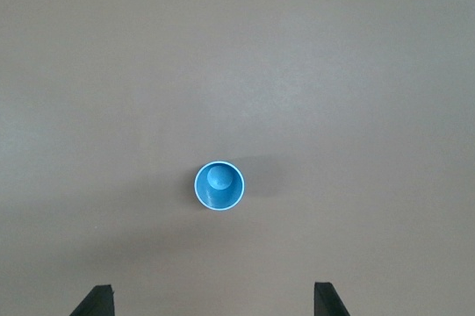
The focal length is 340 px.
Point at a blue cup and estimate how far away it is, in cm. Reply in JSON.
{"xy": [219, 182], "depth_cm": 63.5}
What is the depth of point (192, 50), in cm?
61.0
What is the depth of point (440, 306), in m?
0.670
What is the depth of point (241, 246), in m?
0.651
